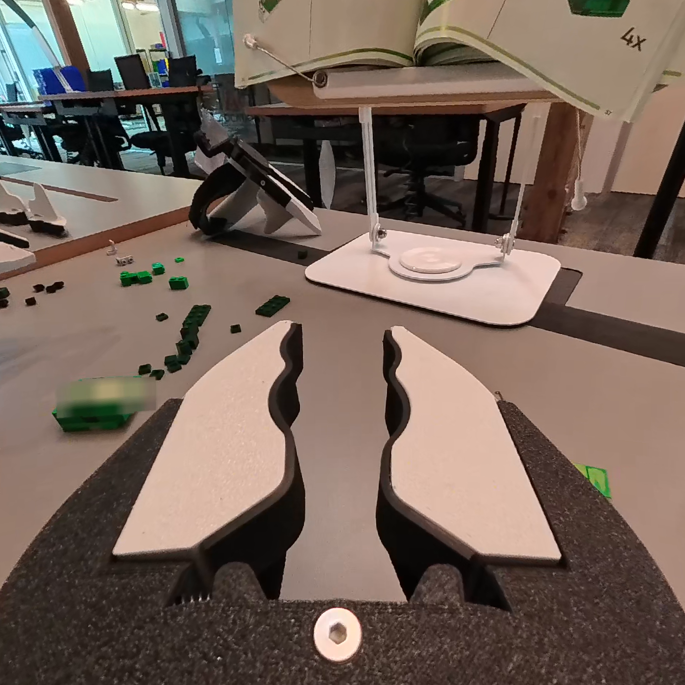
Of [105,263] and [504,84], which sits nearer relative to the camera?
[504,84]

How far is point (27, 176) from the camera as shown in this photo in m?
0.912

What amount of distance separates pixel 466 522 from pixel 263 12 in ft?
1.402

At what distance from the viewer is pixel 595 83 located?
0.250 m

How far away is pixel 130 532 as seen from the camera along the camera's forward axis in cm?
6.3

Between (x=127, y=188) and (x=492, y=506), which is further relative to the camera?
(x=127, y=188)

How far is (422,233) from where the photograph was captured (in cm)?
51.1

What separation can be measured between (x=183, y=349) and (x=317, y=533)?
7.16 inches

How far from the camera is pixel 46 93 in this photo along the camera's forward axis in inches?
121.95

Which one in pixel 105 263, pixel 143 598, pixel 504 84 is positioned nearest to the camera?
pixel 143 598

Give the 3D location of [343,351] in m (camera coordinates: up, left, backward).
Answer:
(-0.008, -0.002, -0.300)

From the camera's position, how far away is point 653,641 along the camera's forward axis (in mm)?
51

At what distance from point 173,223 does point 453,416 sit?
23.92 inches

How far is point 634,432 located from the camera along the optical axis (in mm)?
218

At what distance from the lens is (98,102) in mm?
2917

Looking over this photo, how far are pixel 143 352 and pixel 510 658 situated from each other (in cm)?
32.0

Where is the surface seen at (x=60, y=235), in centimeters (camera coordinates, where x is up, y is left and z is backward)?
(13.5, 36.0, -51.8)

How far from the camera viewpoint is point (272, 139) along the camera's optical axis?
4.706m

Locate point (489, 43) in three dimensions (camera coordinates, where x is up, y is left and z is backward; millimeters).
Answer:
(176, -88, -245)

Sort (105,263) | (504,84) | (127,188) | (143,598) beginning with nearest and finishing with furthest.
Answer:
1. (143,598)
2. (504,84)
3. (105,263)
4. (127,188)

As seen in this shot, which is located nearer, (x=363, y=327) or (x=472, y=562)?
(x=472, y=562)

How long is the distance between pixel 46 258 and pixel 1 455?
33.9cm
